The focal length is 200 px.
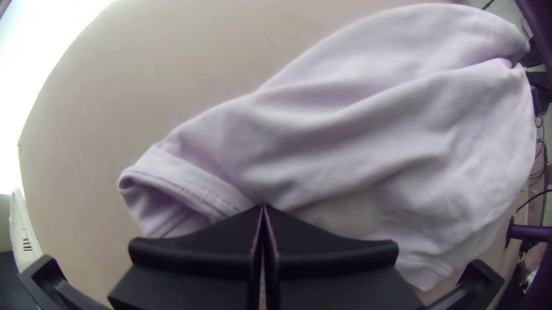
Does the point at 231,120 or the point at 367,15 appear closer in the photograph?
the point at 231,120

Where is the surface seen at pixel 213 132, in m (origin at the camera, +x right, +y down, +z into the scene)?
(-0.031, -0.017, 0.123)

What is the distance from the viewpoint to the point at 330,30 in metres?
0.144

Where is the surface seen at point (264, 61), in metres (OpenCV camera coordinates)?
(0.002, -0.075, 0.140)

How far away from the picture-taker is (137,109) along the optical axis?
0.452 ft

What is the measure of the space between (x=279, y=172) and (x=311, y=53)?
0.088 m

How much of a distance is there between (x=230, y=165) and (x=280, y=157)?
0.099 feet

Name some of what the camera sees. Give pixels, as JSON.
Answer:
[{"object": "stitched hem", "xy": [189, 183]}, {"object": "shirt", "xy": [356, 132]}]

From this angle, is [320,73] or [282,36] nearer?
[320,73]

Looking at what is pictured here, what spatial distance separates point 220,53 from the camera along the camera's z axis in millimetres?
141

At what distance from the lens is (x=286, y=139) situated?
0.376 feet

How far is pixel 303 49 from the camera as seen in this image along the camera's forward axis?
0.141m

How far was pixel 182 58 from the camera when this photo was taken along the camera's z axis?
0.142 m

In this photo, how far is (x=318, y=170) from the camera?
11.2 centimetres

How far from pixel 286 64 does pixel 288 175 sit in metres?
0.087

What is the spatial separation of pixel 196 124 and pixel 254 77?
0.055 m

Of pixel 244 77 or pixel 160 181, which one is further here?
pixel 244 77

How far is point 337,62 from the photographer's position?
0.120 metres
